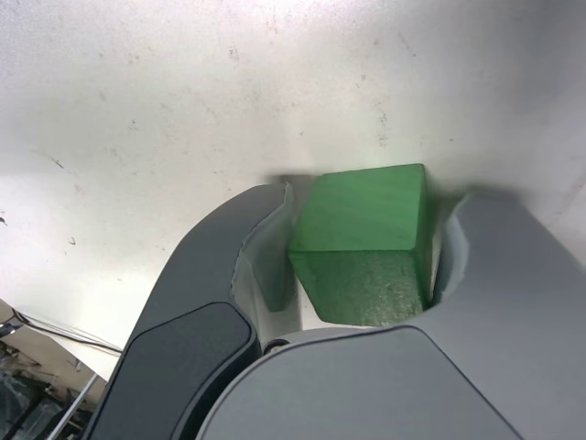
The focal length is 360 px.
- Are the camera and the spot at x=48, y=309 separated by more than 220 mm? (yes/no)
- Yes
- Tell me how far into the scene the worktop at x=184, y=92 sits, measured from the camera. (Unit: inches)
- Around 5.1 in
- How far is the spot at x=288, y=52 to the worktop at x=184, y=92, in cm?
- Around 4.4 cm
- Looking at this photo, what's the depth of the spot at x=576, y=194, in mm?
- Around 111 mm
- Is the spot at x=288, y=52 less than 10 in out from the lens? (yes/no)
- Yes
